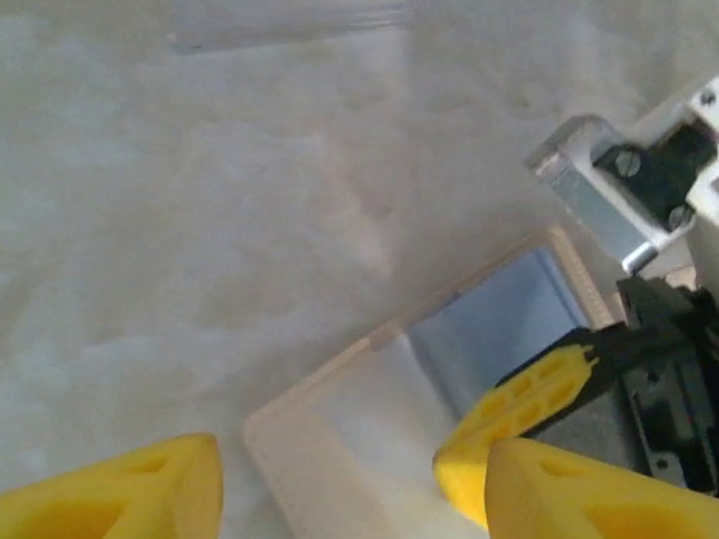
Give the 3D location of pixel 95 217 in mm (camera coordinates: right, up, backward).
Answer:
(-89, 18, -203)

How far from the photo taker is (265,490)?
210 mm

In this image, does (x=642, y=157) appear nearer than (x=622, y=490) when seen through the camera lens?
No

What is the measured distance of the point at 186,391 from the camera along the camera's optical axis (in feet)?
0.67

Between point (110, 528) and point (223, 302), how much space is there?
0.15 m

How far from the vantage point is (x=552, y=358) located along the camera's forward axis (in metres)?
0.20

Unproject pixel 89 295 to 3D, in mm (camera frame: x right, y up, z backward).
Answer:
(-89, -8, -199)

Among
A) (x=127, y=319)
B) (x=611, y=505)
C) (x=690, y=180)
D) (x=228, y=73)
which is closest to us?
(x=611, y=505)

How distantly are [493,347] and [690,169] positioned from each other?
11.3cm

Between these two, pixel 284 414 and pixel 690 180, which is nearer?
pixel 690 180

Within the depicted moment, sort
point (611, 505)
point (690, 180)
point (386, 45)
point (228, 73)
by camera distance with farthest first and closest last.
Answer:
1. point (386, 45)
2. point (228, 73)
3. point (690, 180)
4. point (611, 505)

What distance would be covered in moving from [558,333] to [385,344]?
0.246ft

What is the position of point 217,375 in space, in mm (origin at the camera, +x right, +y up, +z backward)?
(-49, -36, -210)

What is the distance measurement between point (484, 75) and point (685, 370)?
15.7cm

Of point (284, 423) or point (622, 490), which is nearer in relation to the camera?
point (622, 490)

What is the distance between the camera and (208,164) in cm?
21.8

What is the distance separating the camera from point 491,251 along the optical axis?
0.26 m

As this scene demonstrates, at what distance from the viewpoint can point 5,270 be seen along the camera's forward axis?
19.1cm

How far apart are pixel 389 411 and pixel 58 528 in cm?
16.4

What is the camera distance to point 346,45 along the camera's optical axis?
9.63 inches

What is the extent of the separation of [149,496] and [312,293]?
0.506 feet

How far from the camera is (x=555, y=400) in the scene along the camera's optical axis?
0.18 m

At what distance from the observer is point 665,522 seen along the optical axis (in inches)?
2.83
